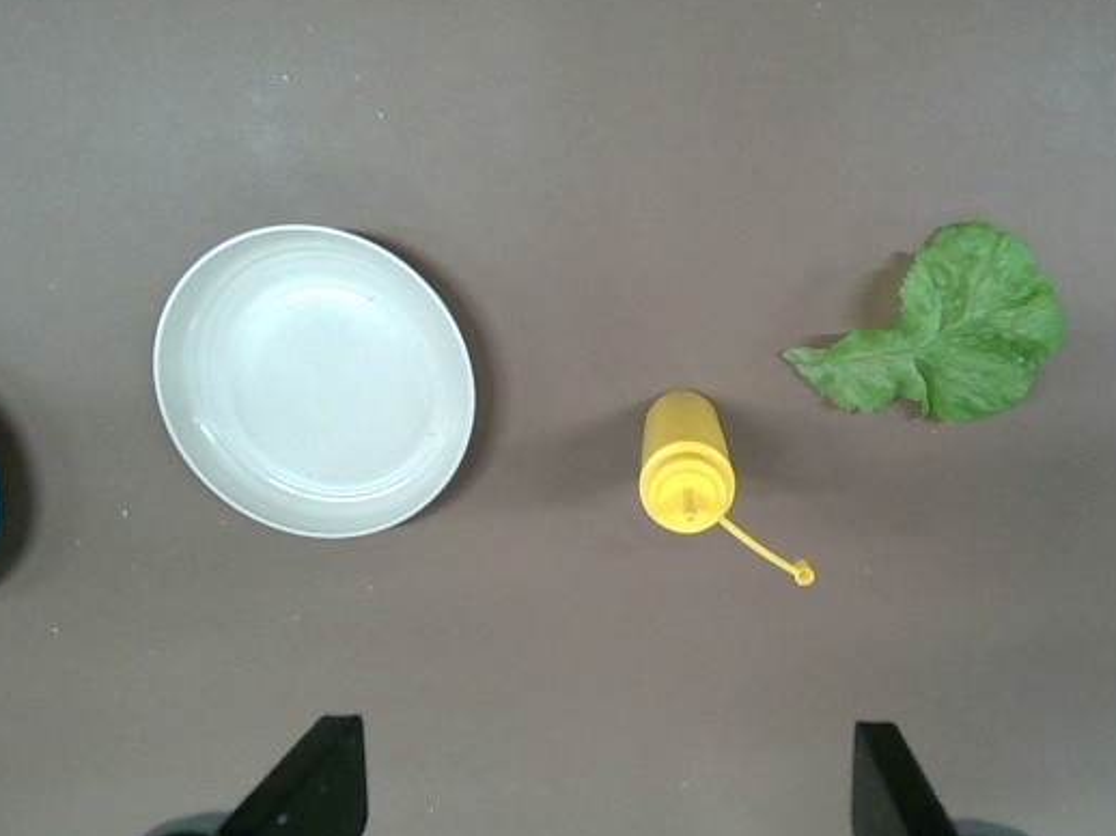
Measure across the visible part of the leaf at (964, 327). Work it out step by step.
True size ≈ 14.2 cm
Edges: (858, 411), (1039, 269)
Size in pixels = √((1039 - 858)² + (411 - 269)²) = 230 px
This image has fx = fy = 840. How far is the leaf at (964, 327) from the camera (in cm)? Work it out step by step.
Distance from the camera = focal length · true size / size in pixels = 840 · 14.2 / 230 = 51.9 cm
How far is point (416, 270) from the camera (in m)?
0.521
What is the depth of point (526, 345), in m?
0.533
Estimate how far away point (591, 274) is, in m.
0.522
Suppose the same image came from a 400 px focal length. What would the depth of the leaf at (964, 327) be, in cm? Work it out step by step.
Distance from the camera = focal length · true size / size in pixels = 400 · 14.2 / 230 = 24.7 cm
